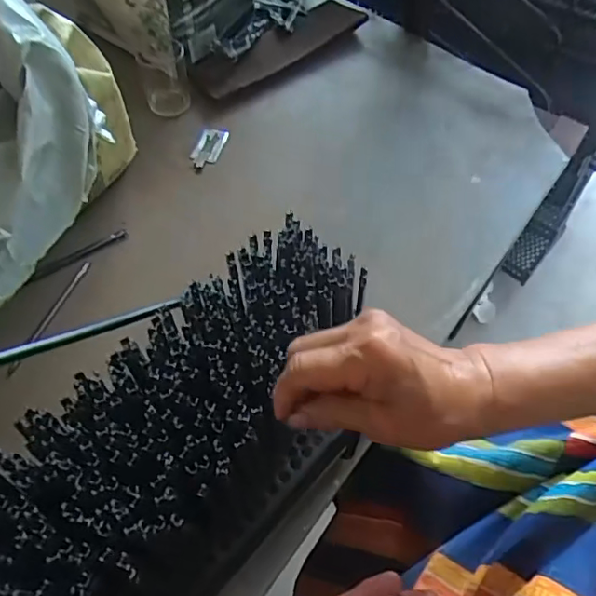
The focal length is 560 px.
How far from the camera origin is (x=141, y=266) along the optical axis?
0.588 m

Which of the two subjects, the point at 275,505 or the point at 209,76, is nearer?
the point at 275,505

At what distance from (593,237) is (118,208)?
3.815 feet

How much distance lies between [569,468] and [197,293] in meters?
0.308

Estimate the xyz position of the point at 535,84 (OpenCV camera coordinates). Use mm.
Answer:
(325, -292, 766)

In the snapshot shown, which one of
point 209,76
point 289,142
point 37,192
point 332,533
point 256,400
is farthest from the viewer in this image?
point 209,76

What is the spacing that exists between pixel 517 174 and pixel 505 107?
4.64 inches

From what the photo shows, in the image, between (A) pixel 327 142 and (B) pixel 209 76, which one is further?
(B) pixel 209 76

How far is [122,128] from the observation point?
59.3 centimetres

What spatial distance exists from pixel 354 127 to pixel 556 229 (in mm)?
638

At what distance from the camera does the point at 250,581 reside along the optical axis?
0.415 metres

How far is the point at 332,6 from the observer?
0.835 meters

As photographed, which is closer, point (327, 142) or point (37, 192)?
point (37, 192)

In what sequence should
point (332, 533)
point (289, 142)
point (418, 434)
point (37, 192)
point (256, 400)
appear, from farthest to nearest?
1. point (289, 142)
2. point (332, 533)
3. point (37, 192)
4. point (256, 400)
5. point (418, 434)

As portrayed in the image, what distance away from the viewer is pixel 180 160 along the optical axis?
2.192 ft

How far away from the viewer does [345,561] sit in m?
0.553

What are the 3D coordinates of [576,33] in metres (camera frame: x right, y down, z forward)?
(0.356, -0.338, 0.715)

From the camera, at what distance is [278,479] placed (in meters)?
0.392

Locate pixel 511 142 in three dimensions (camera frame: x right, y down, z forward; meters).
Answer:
(0.260, -0.190, 0.682)

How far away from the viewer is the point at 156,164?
666 mm

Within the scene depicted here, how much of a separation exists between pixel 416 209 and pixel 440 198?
3.4 centimetres

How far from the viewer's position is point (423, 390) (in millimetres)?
289

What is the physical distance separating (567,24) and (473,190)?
0.888 feet
